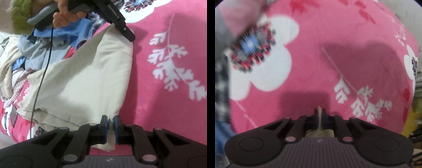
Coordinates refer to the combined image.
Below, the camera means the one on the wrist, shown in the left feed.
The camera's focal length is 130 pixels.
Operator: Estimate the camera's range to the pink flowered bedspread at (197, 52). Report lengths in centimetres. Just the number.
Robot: 16.8
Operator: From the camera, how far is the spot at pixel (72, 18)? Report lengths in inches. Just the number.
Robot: 8.5
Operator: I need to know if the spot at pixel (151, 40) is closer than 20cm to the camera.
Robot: no
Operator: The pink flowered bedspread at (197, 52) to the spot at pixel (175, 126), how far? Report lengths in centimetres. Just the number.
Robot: 12.2
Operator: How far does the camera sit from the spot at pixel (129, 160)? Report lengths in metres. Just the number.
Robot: 0.055
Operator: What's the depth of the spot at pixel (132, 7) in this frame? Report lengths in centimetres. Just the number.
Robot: 37.4
